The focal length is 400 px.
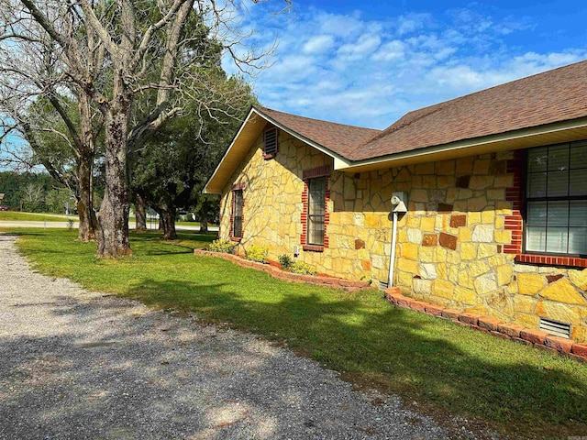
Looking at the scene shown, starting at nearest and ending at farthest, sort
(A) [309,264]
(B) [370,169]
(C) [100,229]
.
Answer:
(B) [370,169], (A) [309,264], (C) [100,229]

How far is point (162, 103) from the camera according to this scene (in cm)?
1370

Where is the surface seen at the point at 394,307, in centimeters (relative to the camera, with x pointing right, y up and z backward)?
(184, -159, -722)

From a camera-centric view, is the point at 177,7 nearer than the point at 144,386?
No

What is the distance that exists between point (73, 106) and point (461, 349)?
23.3 meters

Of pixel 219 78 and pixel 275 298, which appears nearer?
pixel 275 298

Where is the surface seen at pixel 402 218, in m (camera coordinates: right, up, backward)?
(2.18, 0.03, -8.00)

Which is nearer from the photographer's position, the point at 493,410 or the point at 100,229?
the point at 493,410

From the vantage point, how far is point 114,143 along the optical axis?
12.4 meters

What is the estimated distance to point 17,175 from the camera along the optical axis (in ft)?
71.8

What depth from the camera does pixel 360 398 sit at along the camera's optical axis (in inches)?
141

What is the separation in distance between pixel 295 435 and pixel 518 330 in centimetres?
392

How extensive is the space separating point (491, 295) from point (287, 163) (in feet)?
23.6

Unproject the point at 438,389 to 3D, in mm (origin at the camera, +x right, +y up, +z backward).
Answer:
(1382, -1609, -3793)

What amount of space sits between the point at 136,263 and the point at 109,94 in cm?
1080

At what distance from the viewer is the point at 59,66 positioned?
534 inches

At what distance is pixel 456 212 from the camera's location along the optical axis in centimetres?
686

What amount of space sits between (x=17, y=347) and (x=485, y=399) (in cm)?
501

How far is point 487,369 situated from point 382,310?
271 cm

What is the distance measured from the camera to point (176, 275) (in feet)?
32.6

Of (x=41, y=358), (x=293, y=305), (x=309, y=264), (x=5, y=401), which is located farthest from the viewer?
(x=309, y=264)

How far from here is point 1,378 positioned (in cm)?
373

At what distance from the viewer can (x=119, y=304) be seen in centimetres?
688
